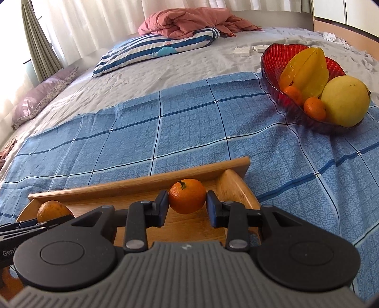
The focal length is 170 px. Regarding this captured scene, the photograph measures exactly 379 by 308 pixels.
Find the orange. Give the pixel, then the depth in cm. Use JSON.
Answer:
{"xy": [53, 211], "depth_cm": 15.3}

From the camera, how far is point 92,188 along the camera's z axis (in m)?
0.21

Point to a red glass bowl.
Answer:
(277, 71)

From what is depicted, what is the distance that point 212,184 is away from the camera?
0.20 meters

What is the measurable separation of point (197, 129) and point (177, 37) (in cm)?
68.6

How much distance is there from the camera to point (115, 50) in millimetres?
861

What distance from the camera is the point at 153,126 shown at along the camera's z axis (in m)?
0.32

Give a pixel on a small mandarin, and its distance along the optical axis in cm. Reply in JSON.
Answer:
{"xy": [187, 195], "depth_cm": 13.1}

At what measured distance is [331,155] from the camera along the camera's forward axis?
0.575 feet

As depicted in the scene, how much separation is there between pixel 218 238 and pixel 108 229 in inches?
4.51

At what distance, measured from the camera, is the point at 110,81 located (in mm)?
691

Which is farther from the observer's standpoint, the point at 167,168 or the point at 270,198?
the point at 167,168

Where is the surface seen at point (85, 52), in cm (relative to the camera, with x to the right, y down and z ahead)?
(-89.0, -85.8, 117.9)

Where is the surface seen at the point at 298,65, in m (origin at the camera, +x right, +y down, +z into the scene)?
(0.189, -0.145, 0.230)

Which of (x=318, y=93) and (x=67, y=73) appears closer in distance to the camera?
(x=318, y=93)

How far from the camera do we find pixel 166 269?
45mm

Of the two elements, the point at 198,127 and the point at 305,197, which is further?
the point at 198,127

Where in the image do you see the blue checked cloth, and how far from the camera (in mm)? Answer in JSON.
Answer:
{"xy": [189, 127], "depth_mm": 289}

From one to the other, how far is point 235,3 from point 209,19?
0.51 meters

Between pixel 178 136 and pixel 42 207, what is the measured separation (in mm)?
225

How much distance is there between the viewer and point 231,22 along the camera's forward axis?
3.120 ft
